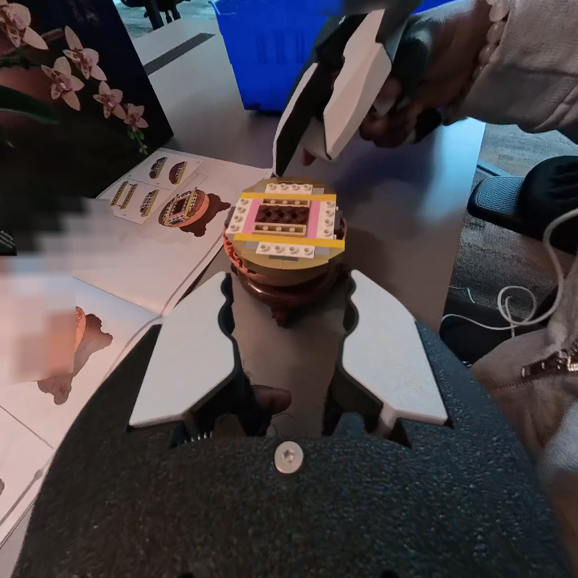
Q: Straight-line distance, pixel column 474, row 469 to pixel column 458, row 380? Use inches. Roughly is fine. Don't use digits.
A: One inch.
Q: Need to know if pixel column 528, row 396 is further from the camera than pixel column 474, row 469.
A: Yep.
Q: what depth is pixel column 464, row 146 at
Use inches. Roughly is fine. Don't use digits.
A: Eleven inches.
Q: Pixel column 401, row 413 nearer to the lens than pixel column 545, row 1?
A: Yep.
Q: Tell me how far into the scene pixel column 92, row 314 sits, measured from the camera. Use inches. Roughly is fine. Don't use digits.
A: Seven inches.
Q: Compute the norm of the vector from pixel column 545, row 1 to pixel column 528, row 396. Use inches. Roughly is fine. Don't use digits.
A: Ten inches.
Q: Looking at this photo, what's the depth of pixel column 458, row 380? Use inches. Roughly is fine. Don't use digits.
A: Three inches.
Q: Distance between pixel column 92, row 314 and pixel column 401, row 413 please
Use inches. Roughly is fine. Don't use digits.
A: Nine inches.
